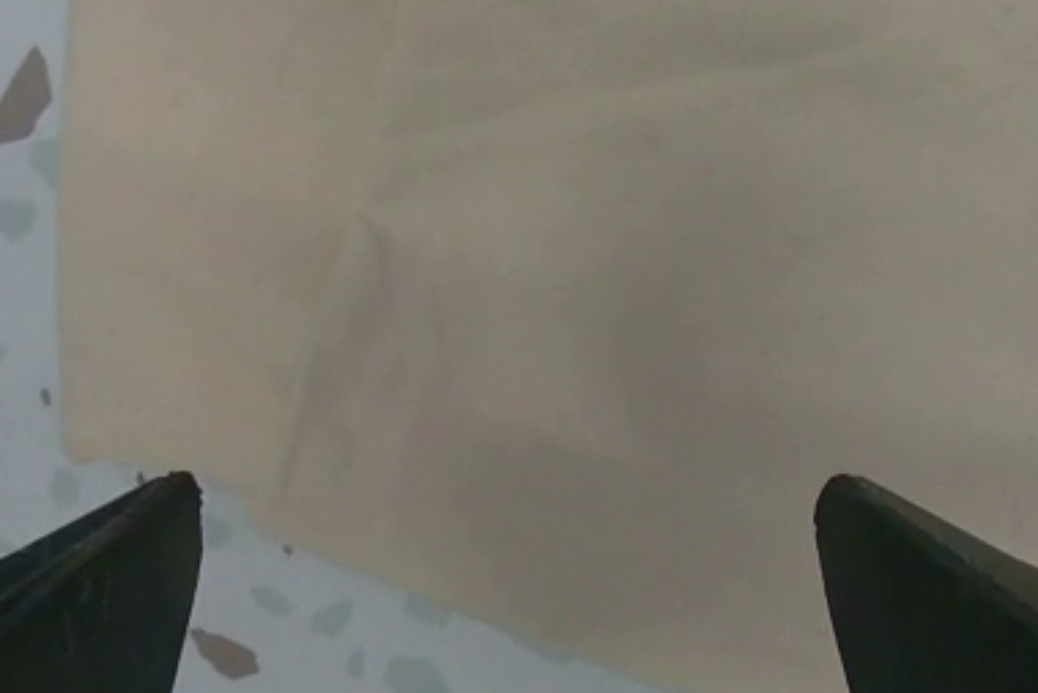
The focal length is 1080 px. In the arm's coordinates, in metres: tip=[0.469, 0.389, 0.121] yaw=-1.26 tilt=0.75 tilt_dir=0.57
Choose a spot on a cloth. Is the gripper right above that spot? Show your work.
Cloth: pixel (869, 94)
Spot straight below the gripper: (600, 400)
Error right in the picture ≈ 0.050 m
Error up in the picture ≈ 0.061 m
Picture right, in the arm's axes = (cos(yaw), sin(yaw)) = (cos(-1.26), sin(-1.26)) = (0.306, -0.952)
Picture up, in the arm's axes = (-sin(yaw), cos(yaw)) = (0.952, 0.306)
Move = error right × picture right + error up × picture up = 0.050 × (0.306, -0.952) + 0.061 × (0.952, 0.306) = (0.073, -0.029) m
Target = tip + move = (0.469, 0.389) + (0.073, -0.029) = (0.542, 0.360) m
Distance to move = √(0.073² + (-0.029)²) = 0.079 m
Lined up (within 0.02 m)? 0.079 ≥ 0.02, so no
